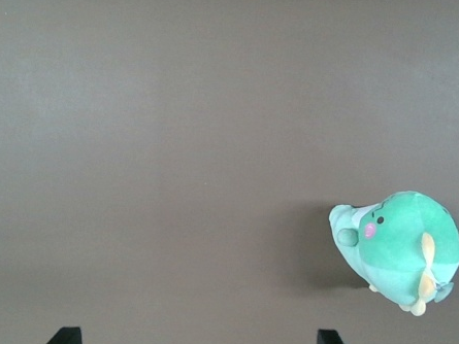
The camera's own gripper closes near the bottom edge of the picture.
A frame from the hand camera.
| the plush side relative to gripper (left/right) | Right |
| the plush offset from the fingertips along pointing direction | 24.1 cm |
